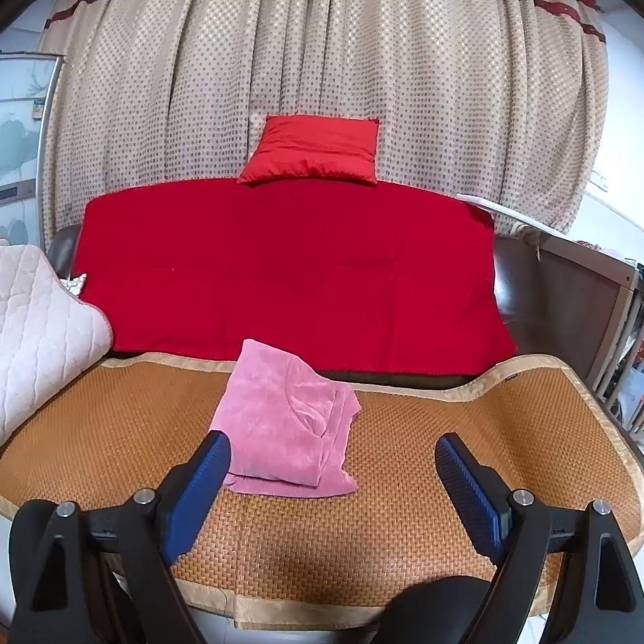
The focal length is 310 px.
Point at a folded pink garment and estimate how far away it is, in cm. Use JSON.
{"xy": [284, 421], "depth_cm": 40.8}
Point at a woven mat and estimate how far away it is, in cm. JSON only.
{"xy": [373, 525], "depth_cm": 35.2}
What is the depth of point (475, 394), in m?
0.66
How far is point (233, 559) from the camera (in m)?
0.30
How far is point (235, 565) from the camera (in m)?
0.29
